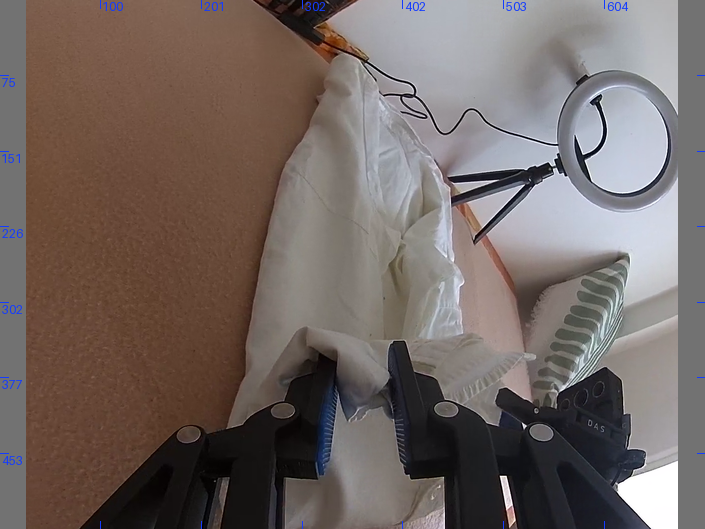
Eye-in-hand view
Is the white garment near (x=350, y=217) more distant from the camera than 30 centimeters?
no
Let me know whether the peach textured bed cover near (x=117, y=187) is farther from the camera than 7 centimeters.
yes
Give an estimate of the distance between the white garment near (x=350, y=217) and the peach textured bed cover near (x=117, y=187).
~14.2 centimeters
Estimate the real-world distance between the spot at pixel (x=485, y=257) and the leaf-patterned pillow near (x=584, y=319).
~47.3 centimeters
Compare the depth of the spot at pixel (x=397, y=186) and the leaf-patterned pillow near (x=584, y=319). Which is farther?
the leaf-patterned pillow near (x=584, y=319)
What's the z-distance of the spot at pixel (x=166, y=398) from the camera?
~10.6 centimeters
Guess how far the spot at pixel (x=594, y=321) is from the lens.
~72.4 centimeters
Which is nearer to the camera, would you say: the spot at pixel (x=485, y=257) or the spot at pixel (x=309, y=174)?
the spot at pixel (x=309, y=174)
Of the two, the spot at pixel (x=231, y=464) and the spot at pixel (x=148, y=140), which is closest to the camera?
the spot at pixel (x=231, y=464)
